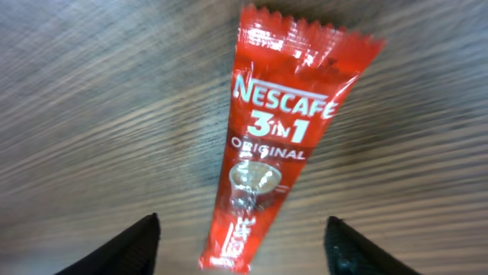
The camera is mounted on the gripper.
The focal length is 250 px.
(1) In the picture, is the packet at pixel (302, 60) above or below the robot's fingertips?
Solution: above
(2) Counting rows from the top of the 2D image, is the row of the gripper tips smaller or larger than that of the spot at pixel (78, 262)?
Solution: smaller
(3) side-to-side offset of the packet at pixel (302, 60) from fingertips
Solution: right 0.016 meters
